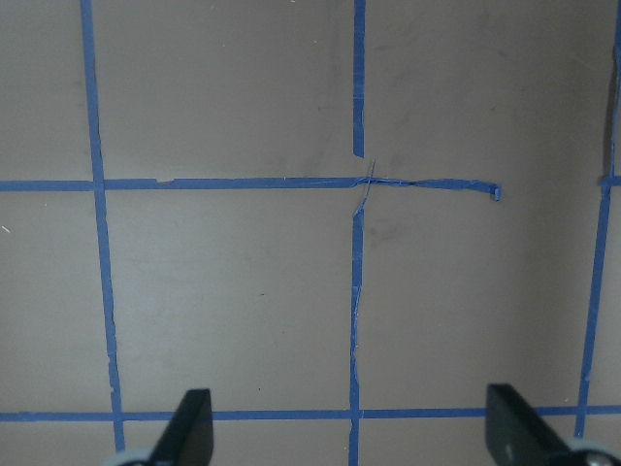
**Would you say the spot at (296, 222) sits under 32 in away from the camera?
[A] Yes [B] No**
[A] Yes

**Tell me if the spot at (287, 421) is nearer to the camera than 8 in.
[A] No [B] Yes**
[A] No

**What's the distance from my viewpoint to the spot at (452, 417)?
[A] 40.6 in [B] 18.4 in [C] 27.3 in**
[B] 18.4 in

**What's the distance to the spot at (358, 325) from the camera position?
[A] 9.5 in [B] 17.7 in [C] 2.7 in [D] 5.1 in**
[B] 17.7 in

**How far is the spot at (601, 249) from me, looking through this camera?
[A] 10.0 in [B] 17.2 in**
[B] 17.2 in

